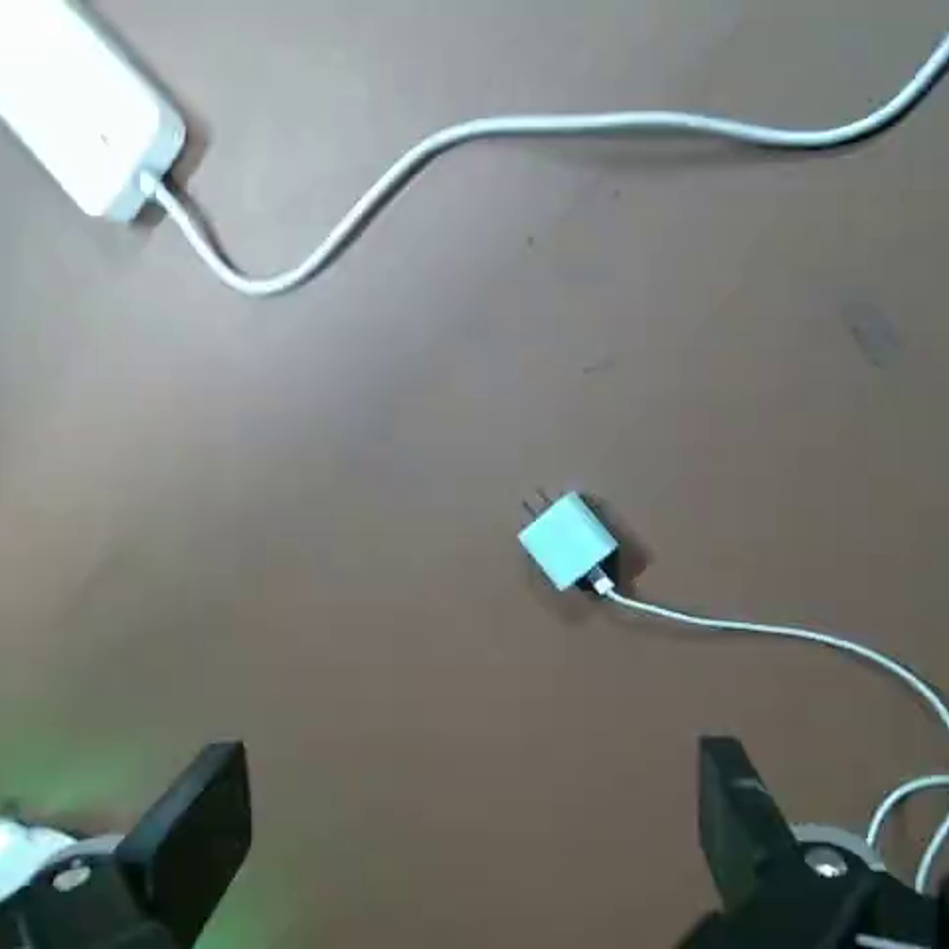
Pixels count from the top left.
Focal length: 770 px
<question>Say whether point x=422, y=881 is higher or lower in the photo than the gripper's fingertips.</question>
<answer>Point x=422, y=881 is lower in the photo.</answer>
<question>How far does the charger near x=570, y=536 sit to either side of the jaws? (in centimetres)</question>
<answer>Lining my fingers up with the charger near x=570, y=536 takes a sideways move of 3.5 centimetres right.</answer>
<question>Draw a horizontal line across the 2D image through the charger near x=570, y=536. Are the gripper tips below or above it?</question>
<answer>In the 2D image, the gripper tips are below the charger near x=570, y=536.</answer>
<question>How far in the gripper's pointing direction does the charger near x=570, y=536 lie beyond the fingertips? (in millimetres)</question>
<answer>In the pointing direction, the distance still to close between the jaws and the charger near x=570, y=536 is 289 millimetres.</answer>
